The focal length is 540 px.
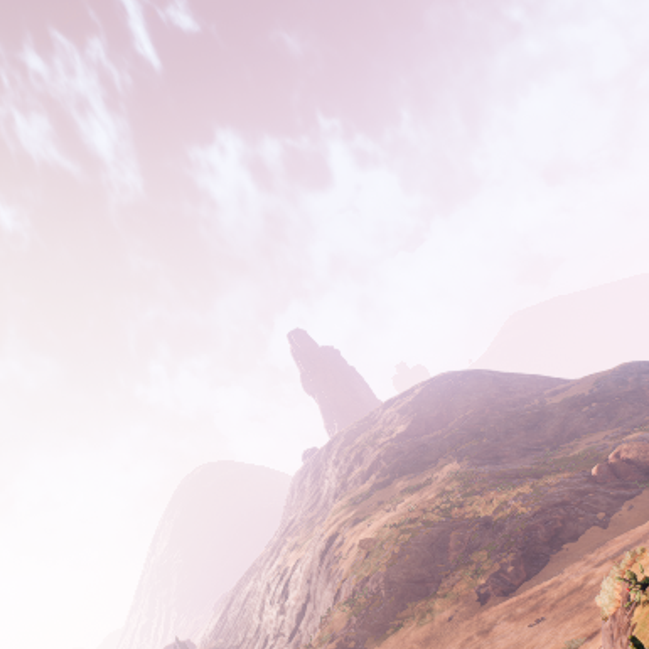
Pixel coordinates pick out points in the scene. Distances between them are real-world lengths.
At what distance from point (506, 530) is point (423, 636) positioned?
10.7m

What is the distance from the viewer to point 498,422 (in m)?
62.1

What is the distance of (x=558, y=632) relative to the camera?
1728cm

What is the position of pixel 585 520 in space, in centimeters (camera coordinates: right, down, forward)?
(1481, 1153, 3126)

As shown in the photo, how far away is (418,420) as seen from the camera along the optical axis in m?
71.7

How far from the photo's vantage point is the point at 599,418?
54.1 metres

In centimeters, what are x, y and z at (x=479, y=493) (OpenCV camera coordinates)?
(1155, 1314, 4071)

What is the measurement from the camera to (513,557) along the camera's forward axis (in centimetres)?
2962

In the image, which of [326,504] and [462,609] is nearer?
[462,609]

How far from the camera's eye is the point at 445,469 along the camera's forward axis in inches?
2140

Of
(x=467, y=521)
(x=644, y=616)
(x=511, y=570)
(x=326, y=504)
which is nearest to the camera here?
(x=644, y=616)

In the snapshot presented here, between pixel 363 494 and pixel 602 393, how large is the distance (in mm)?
26785

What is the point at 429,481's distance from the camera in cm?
5192

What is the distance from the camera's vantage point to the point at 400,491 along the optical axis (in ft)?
171

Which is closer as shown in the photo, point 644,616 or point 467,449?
point 644,616

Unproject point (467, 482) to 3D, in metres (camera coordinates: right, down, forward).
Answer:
(11.55, 13.41, 44.14)

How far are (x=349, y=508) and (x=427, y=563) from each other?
23.9 meters

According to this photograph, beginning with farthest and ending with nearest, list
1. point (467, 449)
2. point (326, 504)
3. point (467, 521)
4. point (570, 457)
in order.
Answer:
1. point (326, 504)
2. point (467, 449)
3. point (570, 457)
4. point (467, 521)

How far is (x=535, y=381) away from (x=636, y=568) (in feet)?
220

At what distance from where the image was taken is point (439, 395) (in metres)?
77.6

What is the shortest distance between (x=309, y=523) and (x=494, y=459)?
27424 mm

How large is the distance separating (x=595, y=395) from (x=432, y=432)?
18510 mm

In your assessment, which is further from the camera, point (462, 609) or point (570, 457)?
point (570, 457)
